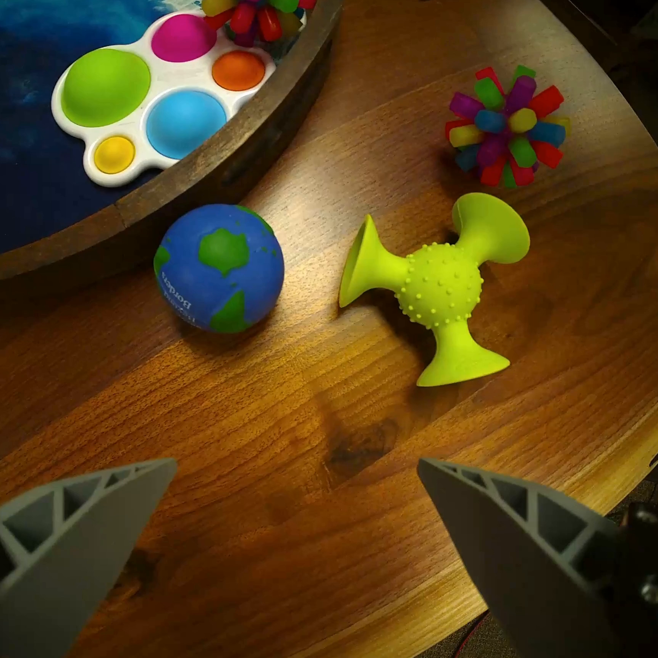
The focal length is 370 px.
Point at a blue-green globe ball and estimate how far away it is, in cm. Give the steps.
Location: (219, 269)
Edge pixels: (191, 211), (249, 326)
Size in the image = √((249 − 191)² + (326 − 211)²) = 129 px
Actual size ≈ 6.1 cm
Distance = focal length × actual size ÷ size in the image = 370 × 6.1 ÷ 129 = 17.5 cm
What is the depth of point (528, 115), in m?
0.169
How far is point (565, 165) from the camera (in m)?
0.241
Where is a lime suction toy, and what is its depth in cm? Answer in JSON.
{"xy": [436, 284], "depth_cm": 18.9}
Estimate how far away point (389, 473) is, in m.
0.224
